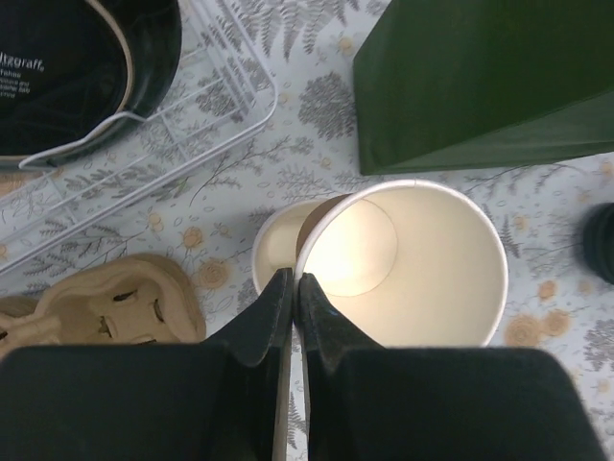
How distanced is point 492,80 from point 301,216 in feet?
0.45

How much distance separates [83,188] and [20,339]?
0.14 metres

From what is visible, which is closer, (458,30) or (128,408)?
(128,408)

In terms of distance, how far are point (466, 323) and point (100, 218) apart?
30.6 cm

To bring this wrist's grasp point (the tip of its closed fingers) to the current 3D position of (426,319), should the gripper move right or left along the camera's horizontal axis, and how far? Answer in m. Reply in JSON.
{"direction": "right", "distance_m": 0.063}

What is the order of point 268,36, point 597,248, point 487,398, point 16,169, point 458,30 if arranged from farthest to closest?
1. point 597,248
2. point 268,36
3. point 16,169
4. point 458,30
5. point 487,398

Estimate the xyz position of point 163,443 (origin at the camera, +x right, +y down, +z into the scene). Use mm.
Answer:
(-10, 16, 28)

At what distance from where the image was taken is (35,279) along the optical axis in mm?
339

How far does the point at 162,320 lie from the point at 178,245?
0.07 m

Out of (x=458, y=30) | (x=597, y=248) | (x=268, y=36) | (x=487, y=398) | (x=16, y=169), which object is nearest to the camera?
(x=487, y=398)

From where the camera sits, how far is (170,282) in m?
0.27

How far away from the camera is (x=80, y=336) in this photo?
11.19 inches

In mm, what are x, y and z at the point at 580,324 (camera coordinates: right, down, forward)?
(311, 100, 411)

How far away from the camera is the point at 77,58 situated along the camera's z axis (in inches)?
8.87

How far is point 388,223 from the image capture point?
0.23 m

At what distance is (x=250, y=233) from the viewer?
0.36 meters

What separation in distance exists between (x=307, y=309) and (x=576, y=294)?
43.3 centimetres

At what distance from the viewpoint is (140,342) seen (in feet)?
1.03

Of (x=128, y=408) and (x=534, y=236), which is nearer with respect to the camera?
(x=128, y=408)

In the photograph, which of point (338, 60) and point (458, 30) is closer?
point (458, 30)

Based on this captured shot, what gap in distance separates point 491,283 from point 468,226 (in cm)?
2.6

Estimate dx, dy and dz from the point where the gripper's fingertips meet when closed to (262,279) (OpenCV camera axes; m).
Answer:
(-0.023, 0.012, 0.098)

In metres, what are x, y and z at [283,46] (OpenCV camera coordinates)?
(-0.015, -0.176, 0.351)

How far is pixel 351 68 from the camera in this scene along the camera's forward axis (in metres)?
0.36

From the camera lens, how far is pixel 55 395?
0.03 metres

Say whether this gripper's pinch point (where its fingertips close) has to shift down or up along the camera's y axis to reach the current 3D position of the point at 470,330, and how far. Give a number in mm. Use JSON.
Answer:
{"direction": "down", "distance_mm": 24}

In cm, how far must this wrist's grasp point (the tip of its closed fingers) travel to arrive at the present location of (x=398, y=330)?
6.9
